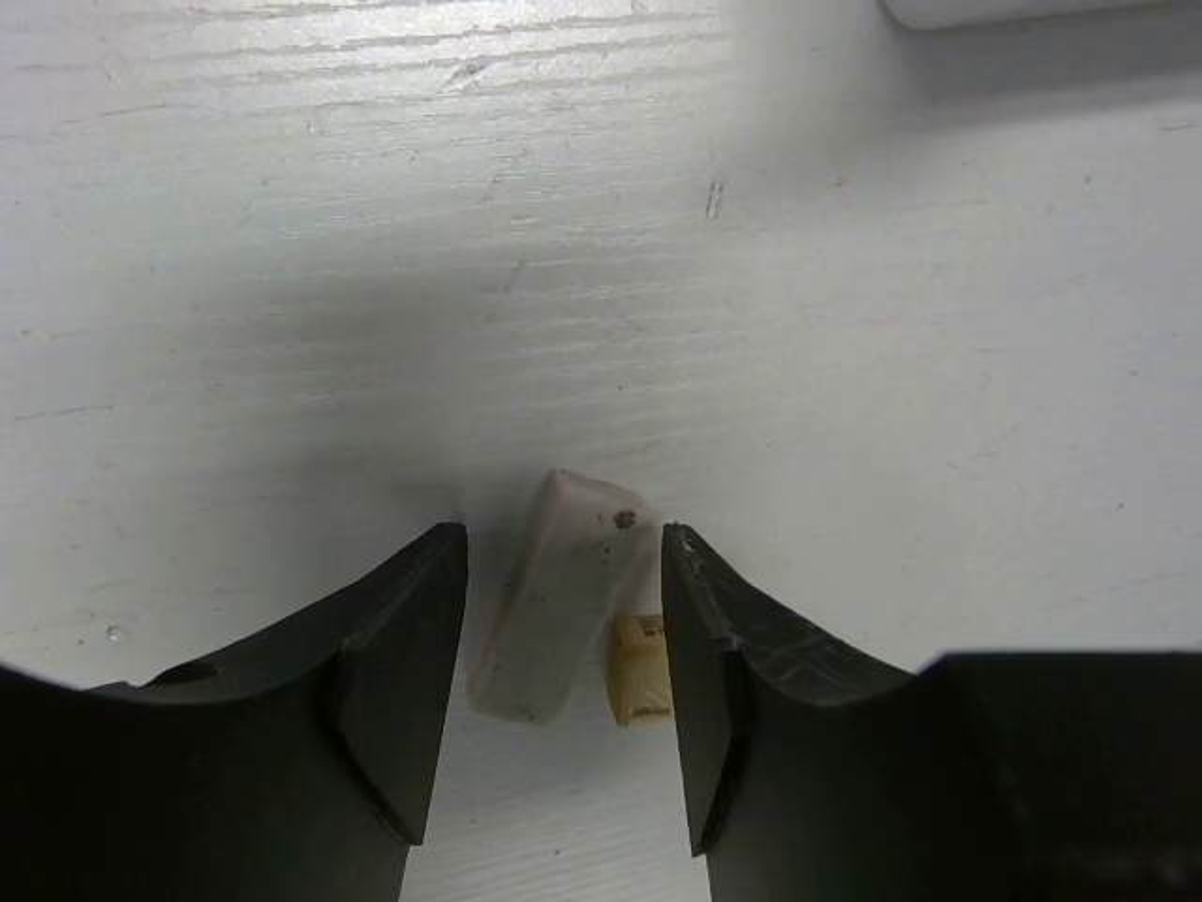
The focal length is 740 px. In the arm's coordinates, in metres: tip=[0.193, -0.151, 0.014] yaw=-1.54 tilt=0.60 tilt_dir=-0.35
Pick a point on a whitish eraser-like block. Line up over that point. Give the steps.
Whitish eraser-like block: pixel (554, 602)
Going straight down, the gripper lands at: (560, 541)
Error right in the image ~ -0.001 m
Error up in the image ~ -0.014 m
Image right, in the arm's axes = (cos(yaw), sin(yaw)) = (cos(-1.54), sin(-1.54)) = (0.031, -1.000)
Image up, in the arm's axes = (-sin(yaw), cos(yaw)) = (1.000, 0.031)
Move = error right * image right + error up * image up = -0.001 * (0.031, -1.000) + (-0.014) * (1.000, 0.031) = (-0.014, 0.001) m
Goal = tip + move = (0.193, -0.151) + (-0.014, 0.001) = (0.179, -0.150) m
Distance to move = sqrt((-0.014)**2 + 0.001**2) = 0.014 m
Lined up already (within 0.02 m)? 0.014 < 0.02, so yes
